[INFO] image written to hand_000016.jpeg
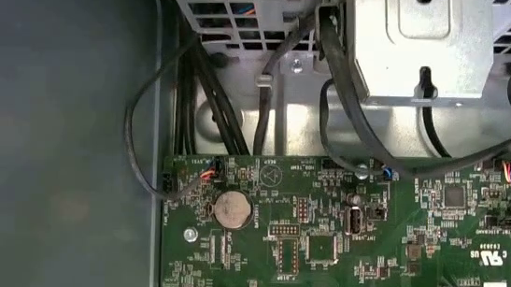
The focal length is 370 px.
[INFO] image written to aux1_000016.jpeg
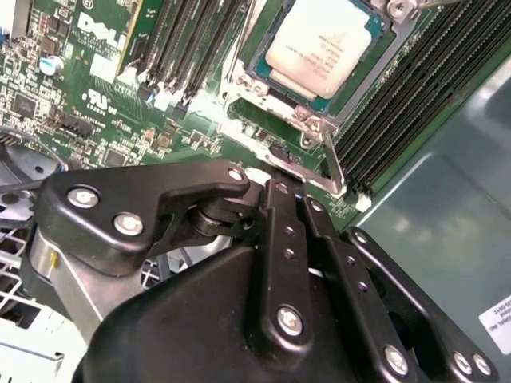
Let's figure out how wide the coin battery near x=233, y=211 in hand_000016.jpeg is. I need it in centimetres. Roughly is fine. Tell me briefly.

It measures about 2 centimeters.

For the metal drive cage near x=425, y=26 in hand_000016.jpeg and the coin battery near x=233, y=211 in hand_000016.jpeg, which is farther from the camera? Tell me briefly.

The coin battery, by depth.

